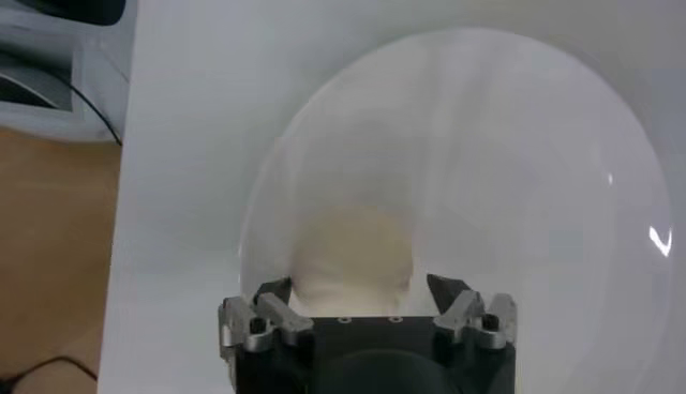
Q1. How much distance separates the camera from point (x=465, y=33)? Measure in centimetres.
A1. 22 cm.

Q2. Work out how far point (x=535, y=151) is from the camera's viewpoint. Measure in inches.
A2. 10 in.

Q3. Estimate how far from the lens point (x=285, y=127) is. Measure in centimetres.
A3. 23 cm.

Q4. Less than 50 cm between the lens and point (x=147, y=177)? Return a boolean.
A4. True

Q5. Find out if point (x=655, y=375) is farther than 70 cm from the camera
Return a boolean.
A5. False

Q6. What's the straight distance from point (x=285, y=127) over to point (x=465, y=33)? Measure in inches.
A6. 5 in.

